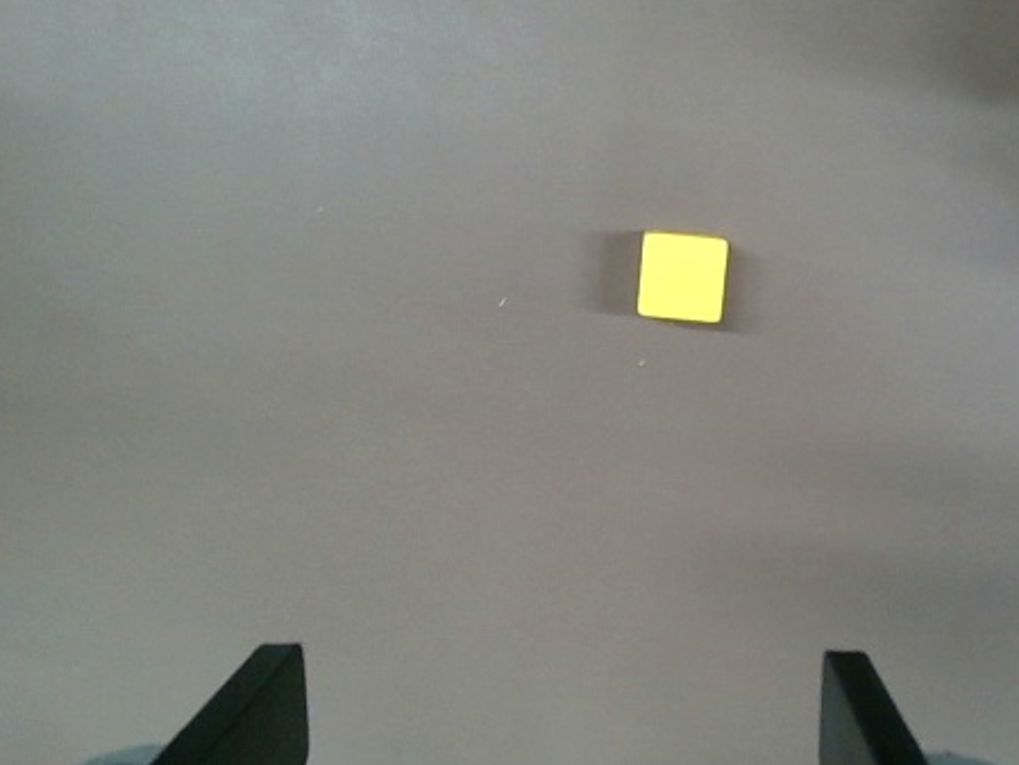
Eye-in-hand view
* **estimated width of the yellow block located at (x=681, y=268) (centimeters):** 5.1
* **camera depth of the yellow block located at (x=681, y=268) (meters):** 0.520
